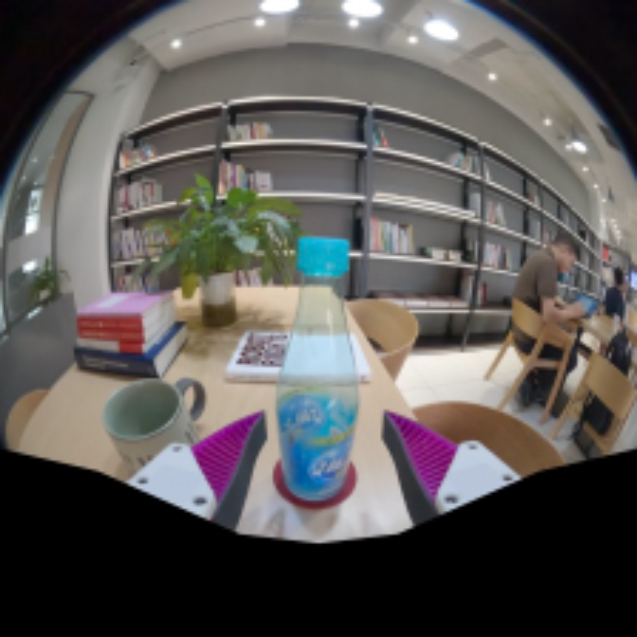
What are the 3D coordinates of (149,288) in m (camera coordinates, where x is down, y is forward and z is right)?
(-0.254, 1.789, -1.487)

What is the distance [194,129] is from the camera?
1470 mm

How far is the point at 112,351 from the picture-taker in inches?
13.04

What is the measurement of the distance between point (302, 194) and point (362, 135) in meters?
0.820

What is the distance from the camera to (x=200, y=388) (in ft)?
0.869

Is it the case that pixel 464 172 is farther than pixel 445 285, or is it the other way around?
pixel 445 285

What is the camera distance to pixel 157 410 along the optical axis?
0.221 metres

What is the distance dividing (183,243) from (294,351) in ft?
1.299

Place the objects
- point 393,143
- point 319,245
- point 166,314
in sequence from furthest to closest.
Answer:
1. point 393,143
2. point 166,314
3. point 319,245

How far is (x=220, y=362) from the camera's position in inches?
17.12

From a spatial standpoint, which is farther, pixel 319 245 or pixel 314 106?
pixel 314 106

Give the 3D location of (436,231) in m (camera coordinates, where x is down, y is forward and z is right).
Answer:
(-0.785, 2.000, 1.069)

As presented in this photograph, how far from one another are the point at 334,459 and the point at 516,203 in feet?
10.510

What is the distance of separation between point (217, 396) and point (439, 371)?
1872mm

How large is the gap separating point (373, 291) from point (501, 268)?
4.624 feet

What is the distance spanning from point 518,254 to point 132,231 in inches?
157.63

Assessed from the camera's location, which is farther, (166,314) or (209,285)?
(209,285)

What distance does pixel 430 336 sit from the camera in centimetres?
236.0

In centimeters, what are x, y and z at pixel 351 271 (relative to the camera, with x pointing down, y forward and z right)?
(-38.2, 202.9, 26.2)

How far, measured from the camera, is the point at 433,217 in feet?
6.398

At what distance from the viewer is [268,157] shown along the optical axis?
5.492 ft

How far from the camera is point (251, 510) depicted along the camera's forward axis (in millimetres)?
176

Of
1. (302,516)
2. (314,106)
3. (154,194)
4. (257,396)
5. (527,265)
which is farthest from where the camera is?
(154,194)
